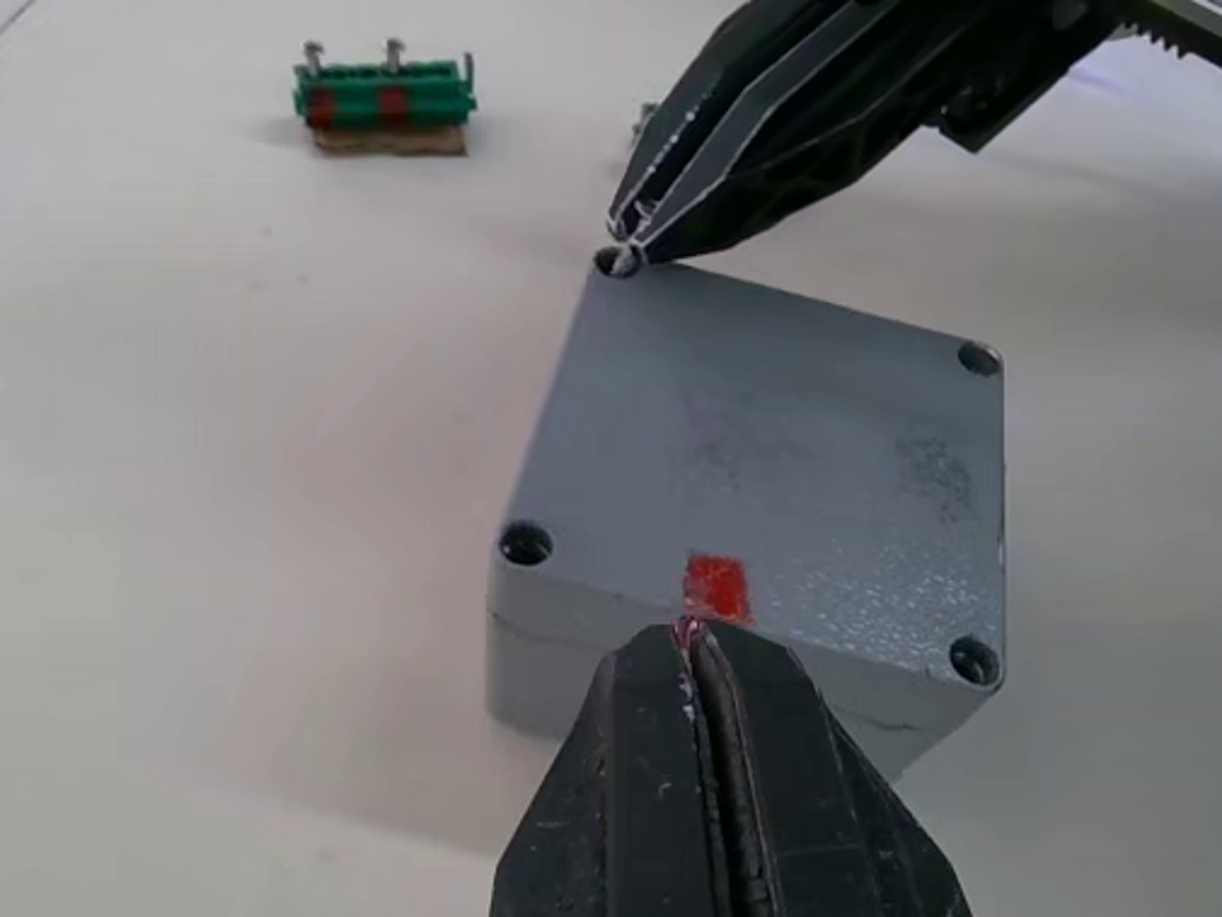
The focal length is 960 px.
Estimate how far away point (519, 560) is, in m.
0.14
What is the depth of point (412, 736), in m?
0.18
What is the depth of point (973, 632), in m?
0.14
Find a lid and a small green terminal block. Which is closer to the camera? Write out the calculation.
Lid: at (790, 487), depth ≈ 14.7 cm
Small green terminal block: at (385, 102), depth ≈ 25.4 cm
Compare the depths: 14.7 < 25.4
Answer: lid
